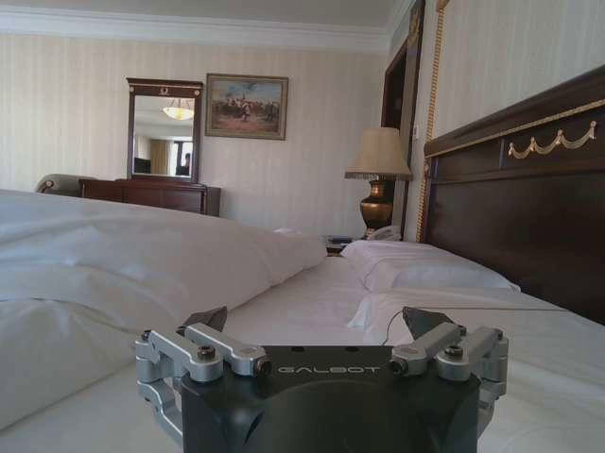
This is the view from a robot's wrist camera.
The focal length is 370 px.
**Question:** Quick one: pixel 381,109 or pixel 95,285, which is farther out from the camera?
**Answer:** Pixel 381,109

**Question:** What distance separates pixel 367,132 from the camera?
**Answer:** 2.34 meters

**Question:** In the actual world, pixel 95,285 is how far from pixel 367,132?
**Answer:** 2.05 meters

